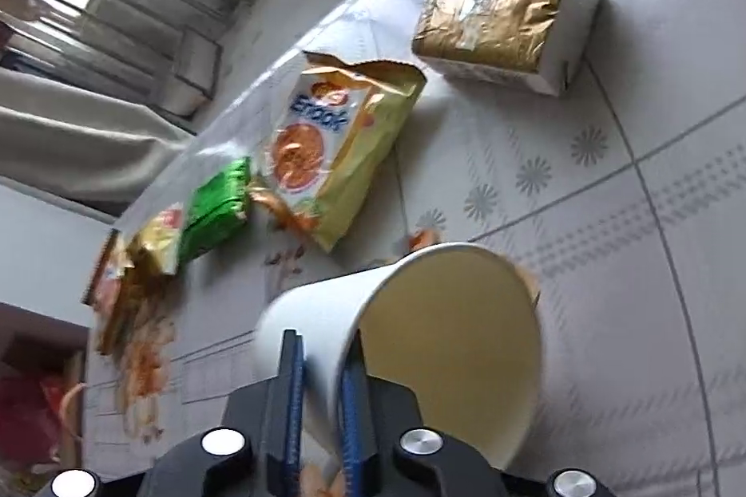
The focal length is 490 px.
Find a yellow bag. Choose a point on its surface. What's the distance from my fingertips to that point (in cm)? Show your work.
Where the fingertips would meet: at (332, 362), depth ~ 12.9 cm
Yellow bag: at (331, 149), depth ~ 22.9 cm
Ahead = object depth - fingertip depth = 22.9 - 12.9 = 10.0 cm
Right of the fingertips ~ 0.1 cm
Down from the fingertips ~ -7.3 cm
Distance = sqrt(ahead**2 + right**2 + down**2) = sqrt(10.0**2 + 0.1**2 + (-7.3)**2) = 12.4 cm
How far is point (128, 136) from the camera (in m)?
1.198
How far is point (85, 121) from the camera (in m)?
1.157
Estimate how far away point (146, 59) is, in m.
1.945
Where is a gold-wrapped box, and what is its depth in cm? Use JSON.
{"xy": [506, 21], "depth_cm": 15.8}
